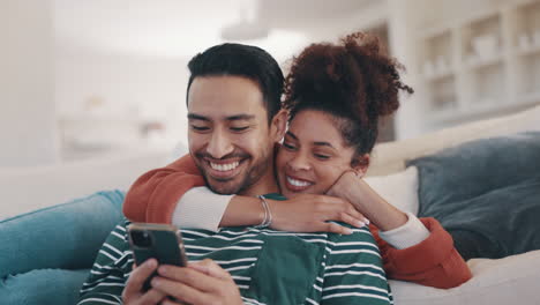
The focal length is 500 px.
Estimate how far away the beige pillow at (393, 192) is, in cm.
170.9
